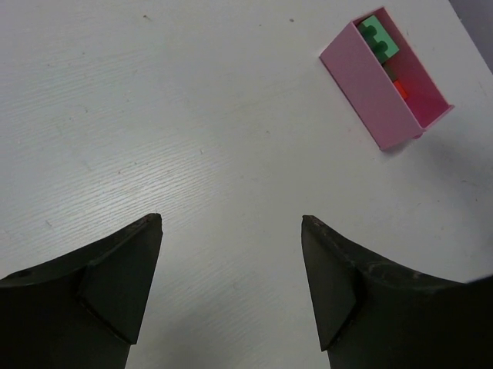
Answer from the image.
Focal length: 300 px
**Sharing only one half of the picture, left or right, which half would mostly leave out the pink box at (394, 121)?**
left

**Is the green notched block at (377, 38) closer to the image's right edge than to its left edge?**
yes

